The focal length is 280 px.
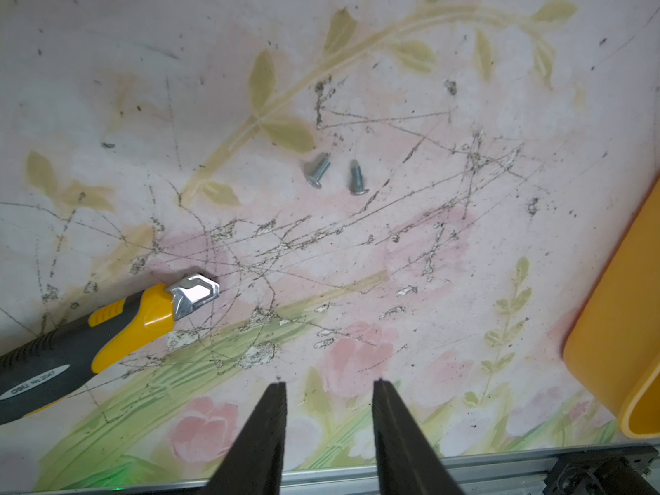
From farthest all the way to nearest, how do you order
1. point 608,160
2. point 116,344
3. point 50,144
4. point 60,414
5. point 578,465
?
point 578,465 → point 608,160 → point 60,414 → point 116,344 → point 50,144

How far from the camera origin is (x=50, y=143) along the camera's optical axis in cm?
13.0

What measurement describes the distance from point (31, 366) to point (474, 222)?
0.914ft

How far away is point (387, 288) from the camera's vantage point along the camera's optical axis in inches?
8.16

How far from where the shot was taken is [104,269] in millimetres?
158

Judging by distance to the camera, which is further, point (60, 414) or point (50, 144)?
point (60, 414)

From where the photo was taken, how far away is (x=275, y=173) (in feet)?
0.52

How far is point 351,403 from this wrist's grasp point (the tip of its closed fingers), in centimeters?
17.1

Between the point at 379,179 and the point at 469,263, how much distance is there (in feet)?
0.33

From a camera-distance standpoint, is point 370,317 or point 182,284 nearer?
point 182,284

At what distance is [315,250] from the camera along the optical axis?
0.598ft

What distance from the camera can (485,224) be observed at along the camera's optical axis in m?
0.20

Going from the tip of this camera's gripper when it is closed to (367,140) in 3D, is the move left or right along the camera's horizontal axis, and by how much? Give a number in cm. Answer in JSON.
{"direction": "right", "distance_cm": 2.2}

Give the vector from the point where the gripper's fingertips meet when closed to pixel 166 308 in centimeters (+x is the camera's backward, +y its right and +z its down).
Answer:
(-6.3, -9.3, -1.6)

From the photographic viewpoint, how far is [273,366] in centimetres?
21.2

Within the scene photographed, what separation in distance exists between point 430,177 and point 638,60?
0.16m

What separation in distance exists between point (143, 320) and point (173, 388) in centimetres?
7.0

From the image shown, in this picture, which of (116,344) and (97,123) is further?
(116,344)

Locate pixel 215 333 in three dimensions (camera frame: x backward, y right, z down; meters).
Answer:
(-0.190, -0.078, 0.054)

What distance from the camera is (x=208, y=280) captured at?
16.9cm

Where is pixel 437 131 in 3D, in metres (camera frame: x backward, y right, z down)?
(-0.170, 0.066, -0.067)

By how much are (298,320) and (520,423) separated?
0.30m

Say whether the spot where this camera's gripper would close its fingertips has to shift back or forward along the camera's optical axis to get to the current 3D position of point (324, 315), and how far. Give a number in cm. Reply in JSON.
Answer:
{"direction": "forward", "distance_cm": 10.8}

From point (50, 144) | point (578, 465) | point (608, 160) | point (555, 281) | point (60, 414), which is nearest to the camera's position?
point (50, 144)

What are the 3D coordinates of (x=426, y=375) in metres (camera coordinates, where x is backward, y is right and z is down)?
(-0.255, 0.088, 0.108)

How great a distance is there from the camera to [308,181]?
162 mm

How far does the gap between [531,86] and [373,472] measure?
345 millimetres
